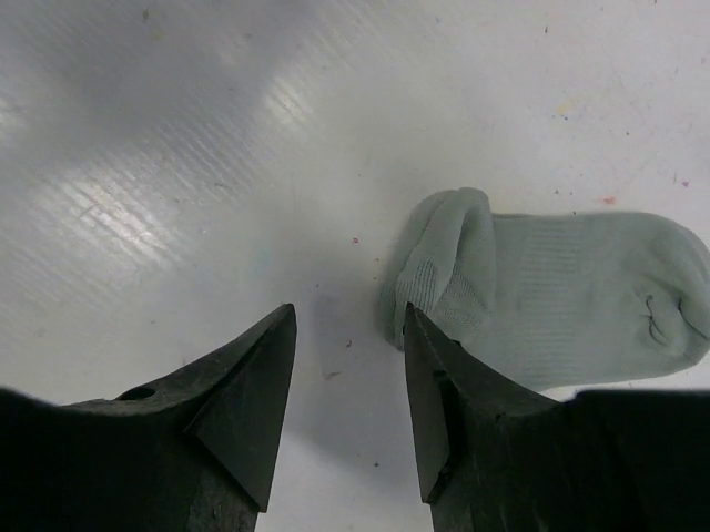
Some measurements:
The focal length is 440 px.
Query: How far must the jaws travel forward to reach the level of the sock, in m?
Result: In the gripper's forward direction, the gap from the tips to the sock measures 0.033 meters.
Query: Should you shift left or right to be lined up with the sock?
Result: To reach the sock, the hand has to go right.
